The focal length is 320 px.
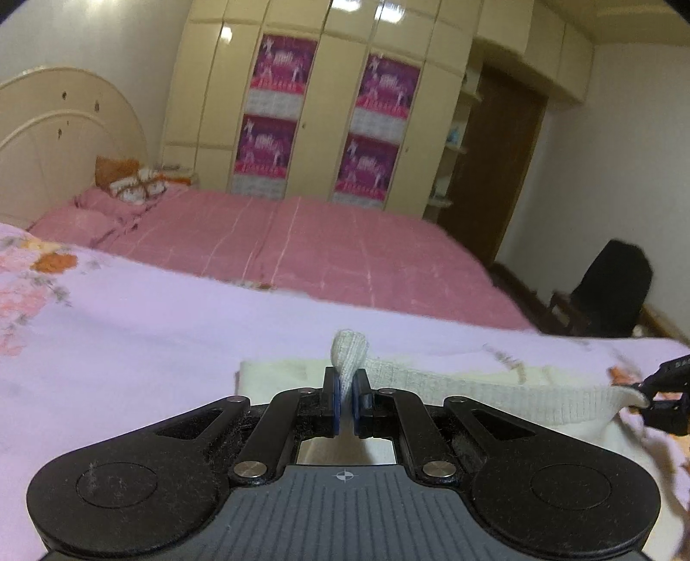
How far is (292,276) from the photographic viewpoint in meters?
0.913

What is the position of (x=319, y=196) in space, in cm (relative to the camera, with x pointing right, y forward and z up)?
(-19.1, 227.6, 75.1)

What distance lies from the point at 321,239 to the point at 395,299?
0.428 metres

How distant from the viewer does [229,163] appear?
203.9 centimetres

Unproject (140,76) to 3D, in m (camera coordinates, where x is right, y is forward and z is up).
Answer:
(-1.179, 1.230, 1.285)

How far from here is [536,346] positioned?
1.167 feet

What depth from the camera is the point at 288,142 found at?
6.670ft

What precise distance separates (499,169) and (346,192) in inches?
64.97

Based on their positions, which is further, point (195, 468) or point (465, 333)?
point (465, 333)

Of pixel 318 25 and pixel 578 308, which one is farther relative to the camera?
pixel 578 308

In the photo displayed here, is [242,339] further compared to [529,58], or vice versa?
[529,58]

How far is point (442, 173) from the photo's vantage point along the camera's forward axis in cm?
268.8

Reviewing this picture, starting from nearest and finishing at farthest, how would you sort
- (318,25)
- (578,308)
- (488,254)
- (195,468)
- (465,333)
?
(195,468) → (465,333) → (318,25) → (578,308) → (488,254)

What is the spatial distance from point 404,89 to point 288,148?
36.79 inches

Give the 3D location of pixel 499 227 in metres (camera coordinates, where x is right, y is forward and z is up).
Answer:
(1.626, 3.078, 0.767)

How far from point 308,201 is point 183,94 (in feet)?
4.274

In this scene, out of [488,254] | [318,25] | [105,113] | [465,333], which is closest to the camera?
[465,333]

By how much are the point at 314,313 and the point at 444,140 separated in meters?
2.345

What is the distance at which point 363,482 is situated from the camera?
5.9 centimetres

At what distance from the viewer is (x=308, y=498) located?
0.055 metres

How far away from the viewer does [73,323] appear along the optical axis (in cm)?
18.7

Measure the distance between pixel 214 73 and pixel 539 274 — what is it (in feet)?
10.665

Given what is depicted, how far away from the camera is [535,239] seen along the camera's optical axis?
2.797 m
